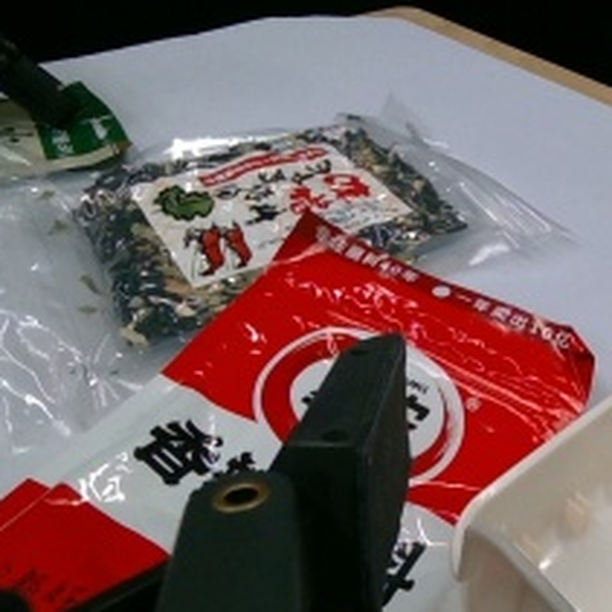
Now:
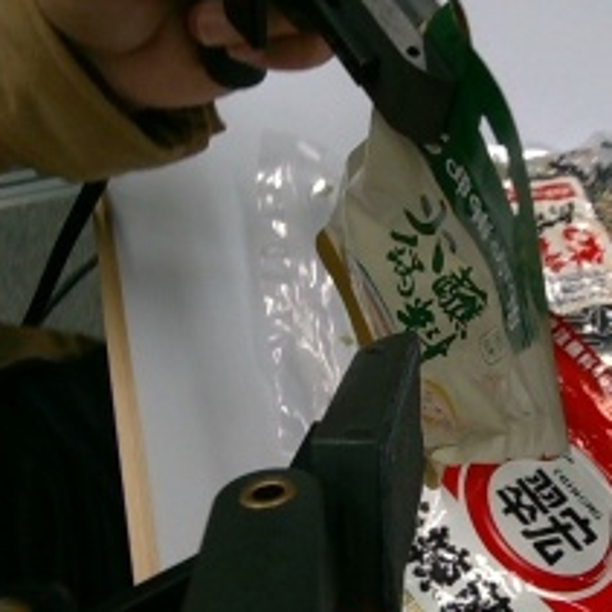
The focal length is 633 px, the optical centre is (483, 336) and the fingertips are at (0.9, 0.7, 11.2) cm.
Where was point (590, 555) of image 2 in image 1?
[427, 430]
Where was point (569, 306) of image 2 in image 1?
[347, 231]
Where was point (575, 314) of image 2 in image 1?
[354, 235]
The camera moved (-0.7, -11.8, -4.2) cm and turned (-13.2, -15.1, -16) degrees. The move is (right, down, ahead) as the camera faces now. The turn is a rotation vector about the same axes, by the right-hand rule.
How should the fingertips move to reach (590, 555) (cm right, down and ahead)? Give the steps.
Same point in image 1: (427, 430)
Lens distortion: small
Without the rotation = (427, 430) rotated by (13.2, 15.1, 16) degrees = (590, 289)
Shift in y = 289 - 555 = -266 px
Pixels from centre = 289 - 336 = -47 px
Depth = (focal length * move down - pixels from centre * move ahead) / shift = (633 * (-11.8) - (-47) * (-4.2)) / (-266) = (-7469.4 - 197.4) / (-266) = -7666.8 / (-266) = 28.8 cm
Right of the camera = (x - centre x) * depth / focal length = (590 - 483) * 28.8 / 633 = 4.9 cm
Down from the camera = (y - centre y) * depth / focal length = (555 - 336) * 28.8 / 633 = 10.0 cm
Offset = (right, down, depth) - fingertips = (4.9, 10.0, 28.8) - (0.9, 0.7, 11.2) = (4.0, 9.3, 17.6) cm
Between the fingers? no
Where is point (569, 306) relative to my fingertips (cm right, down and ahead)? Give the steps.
Same point in image 1: (347, 231)
Lens distortion: small
Without the rotation = (347, 231) rotated by (13.2, 15.1, 16) degrees = (568, 64)
Shift in y = 64 - 306 = -242 px
Pixels from centre = 64 - 336 = -272 px
Depth = (focal length * move down - pixels from centre * move ahead) / shift = (633 * (-11.8) - (-272) * (-4.2)) / (-242) = (-7469.4 - 1142.4) / (-242) = -8611.8 / (-242) = 35.6 cm
Right of the camera = (x - centre x) * depth / focal length = (569 - 483) * 35.6 / 633 = 4.8 cm
Down from the camera = (y - centre y) * depth / focal length = (306 - 336) * 35.6 / 633 = -1.7 cm
Offset = (right, down, depth) - fingertips = (4.8, -1.7, 35.6) - (0.9, 0.7, 11.2) = (3.9, -2.4, 24.4) cm
Between the fingers? no
